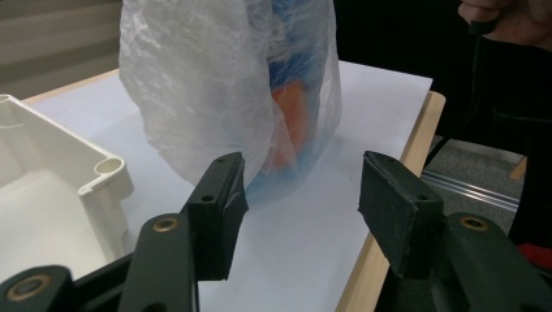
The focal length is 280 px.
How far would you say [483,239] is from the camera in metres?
0.060

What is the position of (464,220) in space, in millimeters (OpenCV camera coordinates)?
(45, 15, 67)

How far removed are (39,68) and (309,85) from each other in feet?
5.319

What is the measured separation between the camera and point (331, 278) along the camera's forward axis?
215mm

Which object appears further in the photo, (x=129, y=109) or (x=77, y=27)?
(x=77, y=27)

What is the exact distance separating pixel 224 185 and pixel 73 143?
0.668 ft

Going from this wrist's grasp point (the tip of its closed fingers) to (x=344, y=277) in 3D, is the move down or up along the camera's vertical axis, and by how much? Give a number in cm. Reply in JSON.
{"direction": "down", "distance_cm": 8.6}

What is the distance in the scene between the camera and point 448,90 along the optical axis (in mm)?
1243

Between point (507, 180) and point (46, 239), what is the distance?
1.723 m

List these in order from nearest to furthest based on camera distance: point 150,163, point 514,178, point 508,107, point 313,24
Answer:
1. point 313,24
2. point 150,163
3. point 508,107
4. point 514,178

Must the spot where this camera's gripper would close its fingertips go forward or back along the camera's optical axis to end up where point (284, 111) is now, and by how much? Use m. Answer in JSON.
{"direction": "forward", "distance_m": 0.130}

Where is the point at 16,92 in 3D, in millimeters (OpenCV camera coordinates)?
(-1184, -288, 1277)

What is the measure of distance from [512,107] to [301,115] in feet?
1.018

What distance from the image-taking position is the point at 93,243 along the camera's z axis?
0.758ft

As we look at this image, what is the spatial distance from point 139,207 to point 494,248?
10.67 inches

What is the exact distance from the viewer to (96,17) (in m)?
1.506

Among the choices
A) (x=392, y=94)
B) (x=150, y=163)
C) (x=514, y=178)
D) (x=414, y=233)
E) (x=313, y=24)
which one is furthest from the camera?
(x=514, y=178)

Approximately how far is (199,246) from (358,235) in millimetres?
201

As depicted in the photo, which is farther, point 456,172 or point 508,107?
point 456,172

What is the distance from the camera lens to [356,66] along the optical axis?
554mm

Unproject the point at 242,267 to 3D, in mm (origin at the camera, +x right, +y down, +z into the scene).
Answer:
(-26, 87, 220)

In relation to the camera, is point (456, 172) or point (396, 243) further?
point (456, 172)

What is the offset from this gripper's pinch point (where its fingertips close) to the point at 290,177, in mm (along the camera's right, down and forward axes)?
(5, 13, 162)

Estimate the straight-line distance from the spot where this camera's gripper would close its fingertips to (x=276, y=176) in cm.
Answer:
14.8

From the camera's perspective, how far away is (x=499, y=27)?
1.048 ft

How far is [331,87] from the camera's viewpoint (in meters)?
0.293

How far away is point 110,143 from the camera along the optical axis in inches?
13.49
